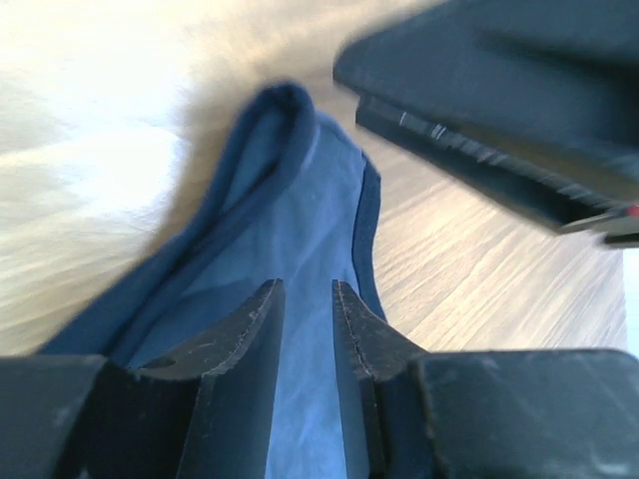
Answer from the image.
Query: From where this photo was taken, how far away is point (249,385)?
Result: 0.085 meters.
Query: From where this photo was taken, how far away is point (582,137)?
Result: 0.083 meters.
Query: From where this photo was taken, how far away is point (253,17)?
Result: 0.157 meters.
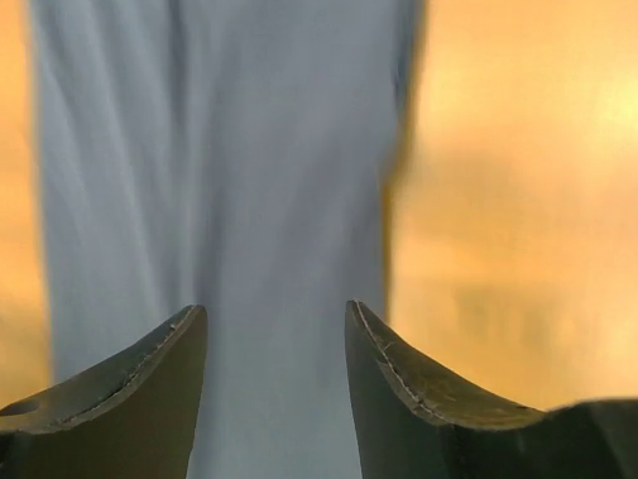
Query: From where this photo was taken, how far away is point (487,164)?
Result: 0.225 meters.
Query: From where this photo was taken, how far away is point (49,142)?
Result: 0.307 meters.
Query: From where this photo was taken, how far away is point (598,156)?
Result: 0.210 meters.
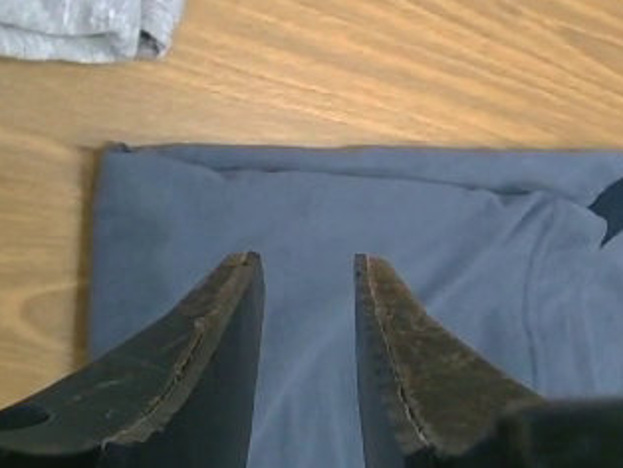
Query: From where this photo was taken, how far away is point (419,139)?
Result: 0.334 meters.
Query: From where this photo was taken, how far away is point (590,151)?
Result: 0.383 meters.
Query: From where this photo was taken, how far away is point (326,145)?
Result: 0.313 meters.
